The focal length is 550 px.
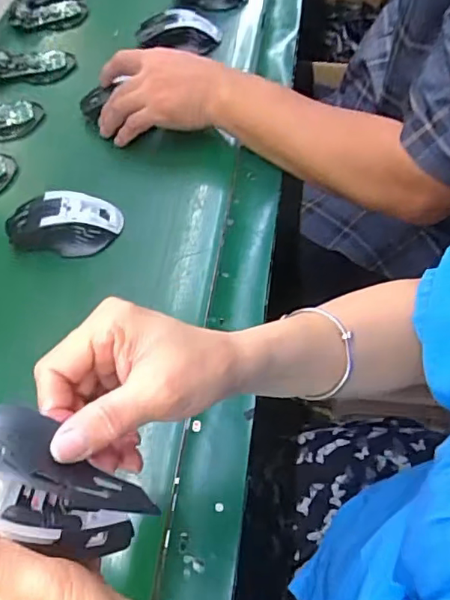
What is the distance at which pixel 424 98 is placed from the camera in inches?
20.72

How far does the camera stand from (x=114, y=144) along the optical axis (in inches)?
25.94

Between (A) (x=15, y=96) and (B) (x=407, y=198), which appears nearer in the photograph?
(B) (x=407, y=198)

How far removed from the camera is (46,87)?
737 mm

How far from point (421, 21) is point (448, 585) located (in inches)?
20.25

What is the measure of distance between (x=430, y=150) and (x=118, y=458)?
16.21 inches

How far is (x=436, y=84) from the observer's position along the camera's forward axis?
523 millimetres

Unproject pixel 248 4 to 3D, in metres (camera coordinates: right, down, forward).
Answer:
(0.034, -0.454, 0.878)

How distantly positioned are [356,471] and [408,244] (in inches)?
11.58

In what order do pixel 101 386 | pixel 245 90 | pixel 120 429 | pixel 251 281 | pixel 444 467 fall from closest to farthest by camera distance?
1. pixel 120 429
2. pixel 101 386
3. pixel 444 467
4. pixel 251 281
5. pixel 245 90

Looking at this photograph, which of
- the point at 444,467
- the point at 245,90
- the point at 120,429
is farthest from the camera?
the point at 245,90

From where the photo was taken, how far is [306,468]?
2.132ft

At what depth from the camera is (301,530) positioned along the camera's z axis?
0.633 meters

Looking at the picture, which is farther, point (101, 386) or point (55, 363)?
point (101, 386)

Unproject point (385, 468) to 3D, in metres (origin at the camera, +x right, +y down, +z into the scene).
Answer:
(0.177, 0.187, 0.608)

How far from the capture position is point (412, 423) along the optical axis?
2.157 ft

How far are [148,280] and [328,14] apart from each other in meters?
0.998

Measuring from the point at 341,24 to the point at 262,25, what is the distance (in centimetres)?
60.3

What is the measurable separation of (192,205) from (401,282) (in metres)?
0.254

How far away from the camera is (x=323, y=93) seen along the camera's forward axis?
3.343ft

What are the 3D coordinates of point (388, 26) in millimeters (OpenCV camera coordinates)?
(209, -349, 740)

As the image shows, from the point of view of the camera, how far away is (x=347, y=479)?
0.614 m

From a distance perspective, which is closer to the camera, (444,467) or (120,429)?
(120,429)
